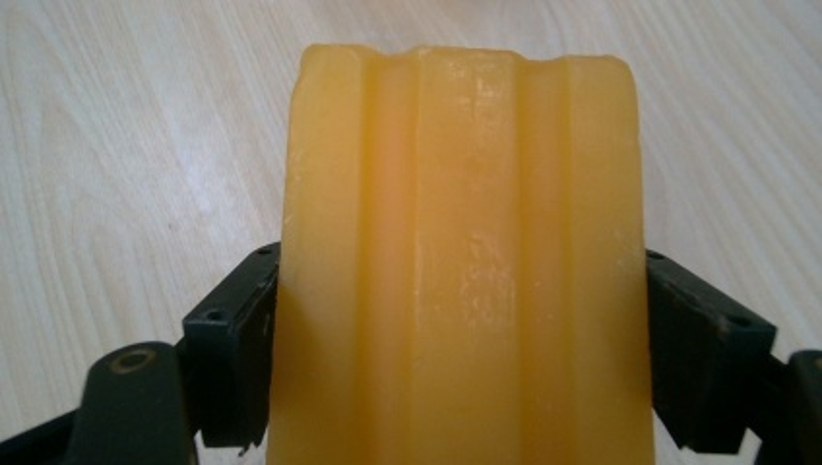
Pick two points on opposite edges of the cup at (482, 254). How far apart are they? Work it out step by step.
Physical size ≈ 6.7 cm
Edge pixels: (282, 254), (644, 254)
Apparent size = 644 - 282 = 362 px
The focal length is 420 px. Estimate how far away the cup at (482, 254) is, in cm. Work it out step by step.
Distance from the camera = focal length × physical size / apparent size = 420 × 6.7 / 362 = 7.8 cm
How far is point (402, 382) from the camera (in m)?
0.073
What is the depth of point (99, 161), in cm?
15.4
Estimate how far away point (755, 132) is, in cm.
16.0
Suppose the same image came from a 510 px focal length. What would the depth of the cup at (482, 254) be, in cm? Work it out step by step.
Distance from the camera = focal length × physical size / apparent size = 510 × 6.7 / 362 = 9.4 cm
